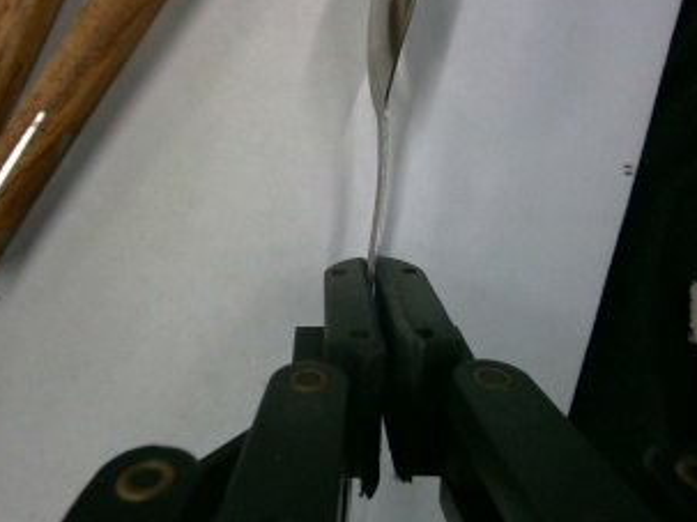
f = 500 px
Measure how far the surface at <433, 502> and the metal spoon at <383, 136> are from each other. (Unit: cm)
around 8.9 cm
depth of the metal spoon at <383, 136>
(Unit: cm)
around 12.4 cm
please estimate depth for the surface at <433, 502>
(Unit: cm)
around 12.0 cm
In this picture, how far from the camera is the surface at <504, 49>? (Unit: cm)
around 12.6 cm
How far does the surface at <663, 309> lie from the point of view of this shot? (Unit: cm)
around 16.9 cm
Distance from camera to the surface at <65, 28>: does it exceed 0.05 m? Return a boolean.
true
